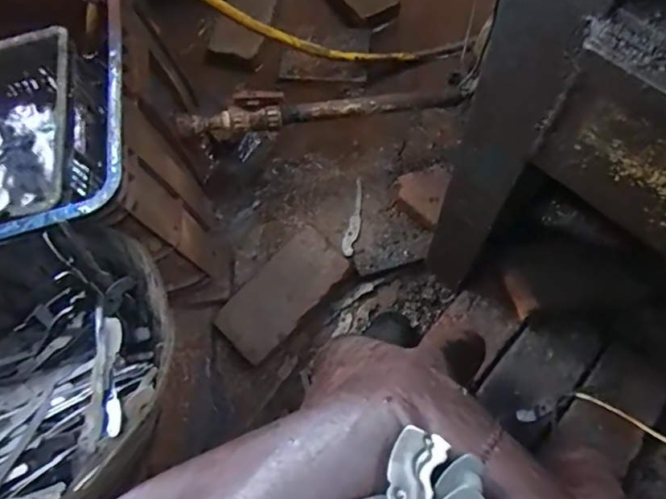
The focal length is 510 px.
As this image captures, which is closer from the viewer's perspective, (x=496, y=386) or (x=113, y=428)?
(x=113, y=428)

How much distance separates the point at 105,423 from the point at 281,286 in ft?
1.144

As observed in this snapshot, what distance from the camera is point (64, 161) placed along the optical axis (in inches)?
29.67

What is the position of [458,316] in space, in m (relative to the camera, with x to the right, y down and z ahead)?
(0.215, 0.114, 0.868)

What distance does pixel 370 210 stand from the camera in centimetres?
100.9

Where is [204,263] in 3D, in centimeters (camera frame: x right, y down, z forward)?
(-21.7, 2.2, 89.3)

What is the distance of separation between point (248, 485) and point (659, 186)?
401mm

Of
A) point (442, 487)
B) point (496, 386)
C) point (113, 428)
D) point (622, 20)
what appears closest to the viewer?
point (622, 20)

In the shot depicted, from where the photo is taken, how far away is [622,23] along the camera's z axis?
12.63 inches

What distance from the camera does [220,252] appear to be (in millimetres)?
943

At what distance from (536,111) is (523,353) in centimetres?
50.7

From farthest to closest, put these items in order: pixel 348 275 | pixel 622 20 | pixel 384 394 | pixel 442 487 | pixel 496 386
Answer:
pixel 348 275
pixel 496 386
pixel 384 394
pixel 442 487
pixel 622 20

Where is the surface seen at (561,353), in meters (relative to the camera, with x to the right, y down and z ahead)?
(0.374, 0.170, 0.827)

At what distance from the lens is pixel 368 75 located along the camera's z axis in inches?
44.94

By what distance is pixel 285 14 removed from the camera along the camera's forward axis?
1227 millimetres

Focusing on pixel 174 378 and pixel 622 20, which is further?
pixel 174 378

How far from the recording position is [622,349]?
2.724ft

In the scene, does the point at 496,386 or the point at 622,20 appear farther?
the point at 496,386

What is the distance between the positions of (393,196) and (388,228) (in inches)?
3.18

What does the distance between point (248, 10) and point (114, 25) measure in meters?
0.522

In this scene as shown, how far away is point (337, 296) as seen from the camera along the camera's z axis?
2.985 feet

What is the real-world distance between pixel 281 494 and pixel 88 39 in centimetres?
81.7

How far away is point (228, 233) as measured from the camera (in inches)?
39.41
